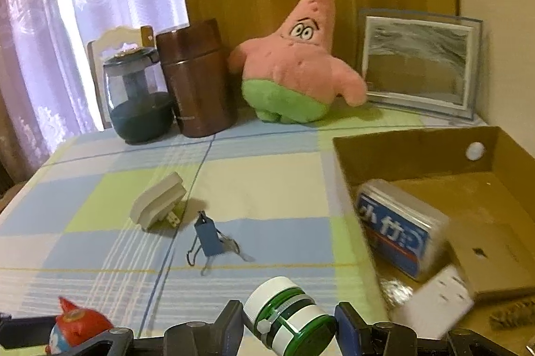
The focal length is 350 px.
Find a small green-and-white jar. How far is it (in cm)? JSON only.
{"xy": [290, 323], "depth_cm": 12.4}
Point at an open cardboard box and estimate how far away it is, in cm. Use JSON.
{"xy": [501, 145], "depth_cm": 36.0}
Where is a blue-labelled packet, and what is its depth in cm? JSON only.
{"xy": [401, 227], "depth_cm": 27.0}
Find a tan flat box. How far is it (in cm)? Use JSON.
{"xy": [494, 263], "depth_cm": 25.9}
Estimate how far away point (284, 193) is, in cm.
41.2
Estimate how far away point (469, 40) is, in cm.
44.8
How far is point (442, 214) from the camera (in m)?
0.261
